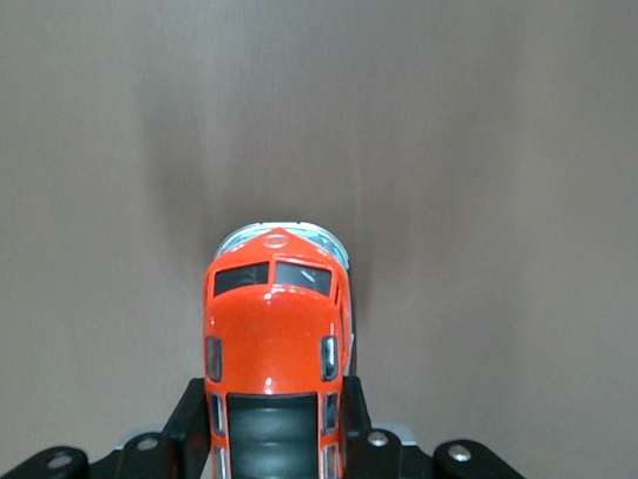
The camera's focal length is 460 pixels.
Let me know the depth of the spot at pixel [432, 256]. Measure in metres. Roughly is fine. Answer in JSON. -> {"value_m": 0.18}
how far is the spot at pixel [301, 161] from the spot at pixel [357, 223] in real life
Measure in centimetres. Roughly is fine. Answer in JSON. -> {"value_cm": 3}
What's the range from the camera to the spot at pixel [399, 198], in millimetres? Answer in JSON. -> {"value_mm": 176}
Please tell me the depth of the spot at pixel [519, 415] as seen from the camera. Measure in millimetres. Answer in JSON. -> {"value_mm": 198}
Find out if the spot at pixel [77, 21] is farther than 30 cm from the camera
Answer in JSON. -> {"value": false}
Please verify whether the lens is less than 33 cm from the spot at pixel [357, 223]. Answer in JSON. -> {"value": true}
